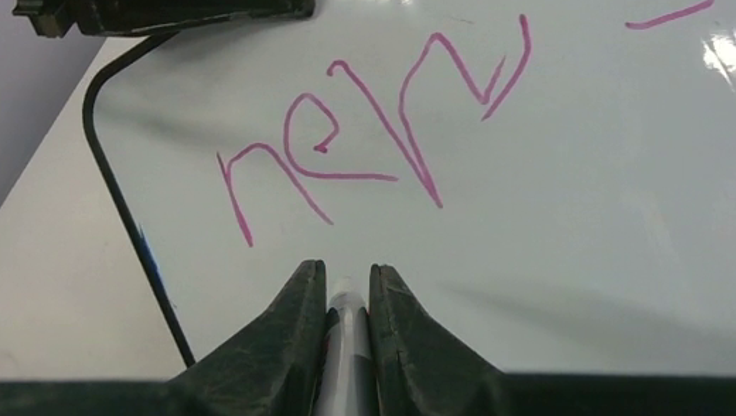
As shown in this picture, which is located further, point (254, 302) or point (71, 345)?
point (71, 345)

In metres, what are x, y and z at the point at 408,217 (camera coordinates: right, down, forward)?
(0.015, 0.003, 0.228)

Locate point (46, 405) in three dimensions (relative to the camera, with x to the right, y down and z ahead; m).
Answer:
(-0.017, 0.011, 0.032)

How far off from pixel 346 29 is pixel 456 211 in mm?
79

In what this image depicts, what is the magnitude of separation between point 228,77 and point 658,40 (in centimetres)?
15.8

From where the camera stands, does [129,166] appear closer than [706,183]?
No

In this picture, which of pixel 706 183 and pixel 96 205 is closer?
pixel 706 183

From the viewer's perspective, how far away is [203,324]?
26.6cm

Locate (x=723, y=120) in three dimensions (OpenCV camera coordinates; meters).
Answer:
(0.110, -0.027, 0.189)

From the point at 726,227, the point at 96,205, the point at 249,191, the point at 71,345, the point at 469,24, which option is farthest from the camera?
the point at 96,205

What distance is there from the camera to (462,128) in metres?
0.218

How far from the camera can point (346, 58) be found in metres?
0.230

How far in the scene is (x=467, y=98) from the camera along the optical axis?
0.216m

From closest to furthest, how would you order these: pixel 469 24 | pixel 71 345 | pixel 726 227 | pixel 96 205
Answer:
pixel 726 227, pixel 469 24, pixel 71 345, pixel 96 205

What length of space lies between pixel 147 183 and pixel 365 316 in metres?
0.173

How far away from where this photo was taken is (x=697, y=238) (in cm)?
19.5

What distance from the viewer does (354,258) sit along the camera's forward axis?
238 millimetres

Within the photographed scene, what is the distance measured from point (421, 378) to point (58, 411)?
0.053m

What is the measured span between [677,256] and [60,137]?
1.983 ft

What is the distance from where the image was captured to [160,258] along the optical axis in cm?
27.0

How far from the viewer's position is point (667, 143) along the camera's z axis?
19.6cm

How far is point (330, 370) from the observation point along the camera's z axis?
0.335 feet

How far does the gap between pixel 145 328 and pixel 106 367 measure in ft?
0.138
